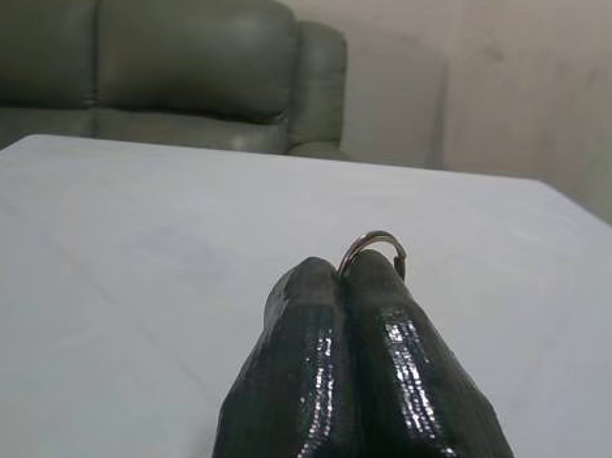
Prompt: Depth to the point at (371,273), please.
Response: 3.5 in.

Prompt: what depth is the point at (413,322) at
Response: 2.8 in.

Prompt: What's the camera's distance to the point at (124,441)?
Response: 9.0 in.

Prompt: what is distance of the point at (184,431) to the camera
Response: 9.5 in.

